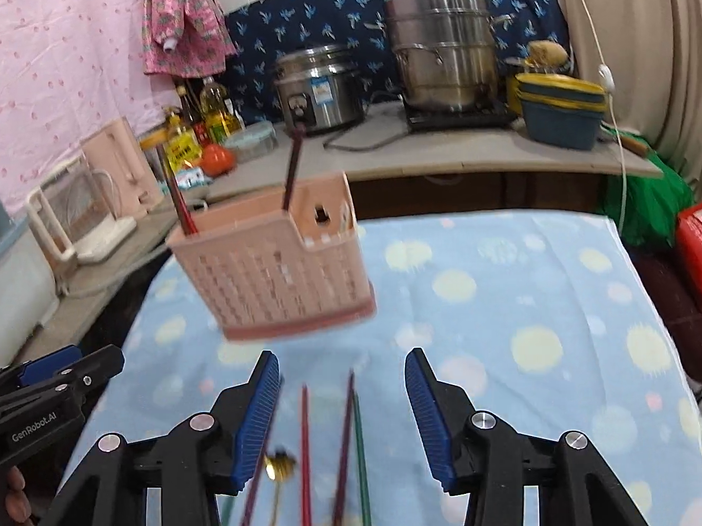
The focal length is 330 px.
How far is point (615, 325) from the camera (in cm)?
25.2
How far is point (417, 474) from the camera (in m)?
0.214
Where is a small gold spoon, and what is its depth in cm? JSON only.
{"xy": [277, 473], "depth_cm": 23.3}
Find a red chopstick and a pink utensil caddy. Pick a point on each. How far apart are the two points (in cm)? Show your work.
Red chopstick: at (180, 207), depth ≈ 32.0 cm
Pink utensil caddy: at (282, 273), depth ≈ 31.1 cm
Offset across the image ≈ 13.9 cm
Depth offset = 32.0 − 31.1 = 0.9 cm
Distance = √(offset across the image² + depth offset²) = √(13.9² + 0.9²) = 13.9 cm
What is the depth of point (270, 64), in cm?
100.3
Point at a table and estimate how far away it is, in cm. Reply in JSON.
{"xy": [524, 294], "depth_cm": 32.1}
